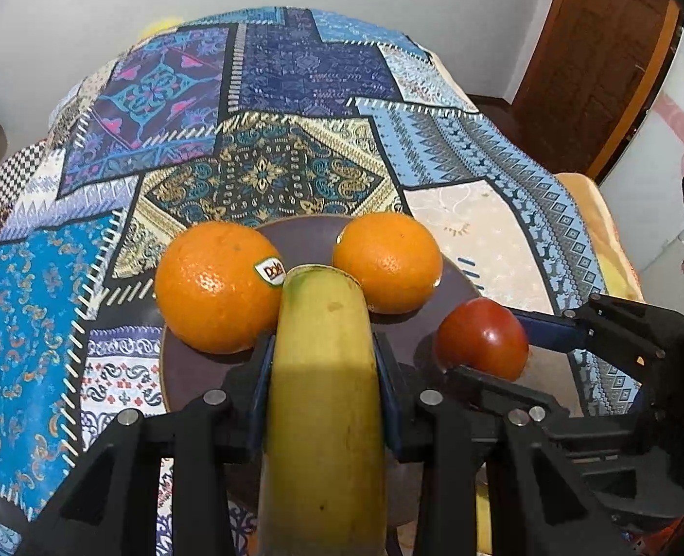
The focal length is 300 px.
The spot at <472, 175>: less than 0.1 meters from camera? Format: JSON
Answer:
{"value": false}
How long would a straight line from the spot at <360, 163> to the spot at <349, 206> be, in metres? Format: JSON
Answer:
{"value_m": 0.058}
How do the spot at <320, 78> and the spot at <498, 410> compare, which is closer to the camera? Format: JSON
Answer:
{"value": "spot at <498, 410>"}
